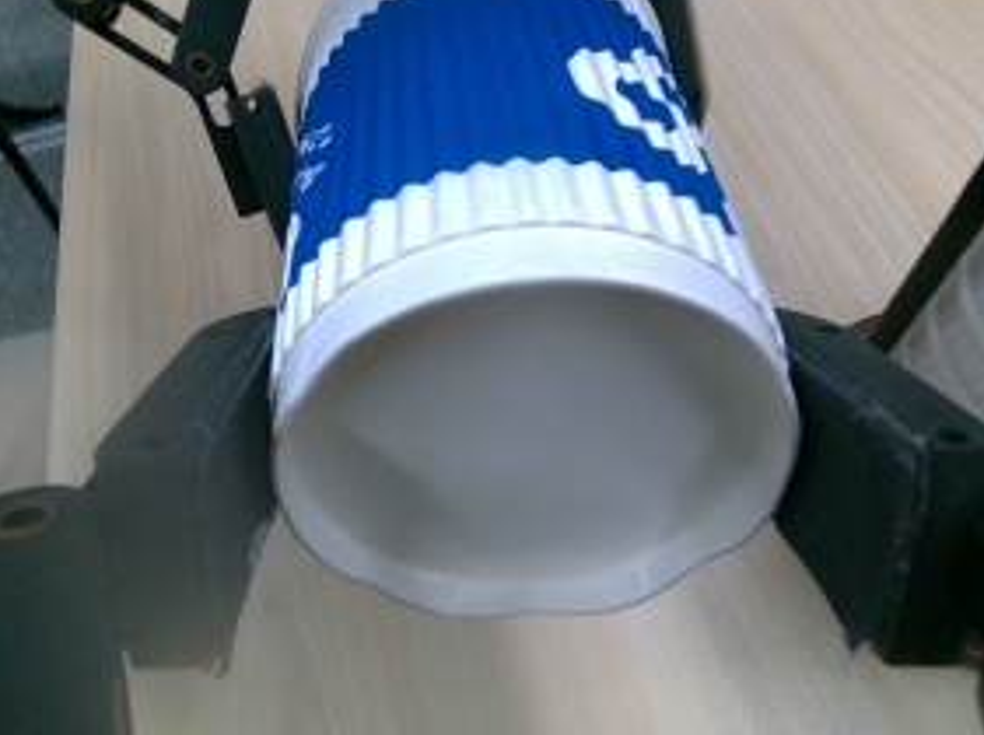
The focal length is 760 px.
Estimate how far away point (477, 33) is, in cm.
9.3
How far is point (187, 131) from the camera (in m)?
0.34
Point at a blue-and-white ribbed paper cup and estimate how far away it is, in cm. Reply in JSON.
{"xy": [537, 421], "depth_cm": 7.8}
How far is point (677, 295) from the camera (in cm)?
6.7
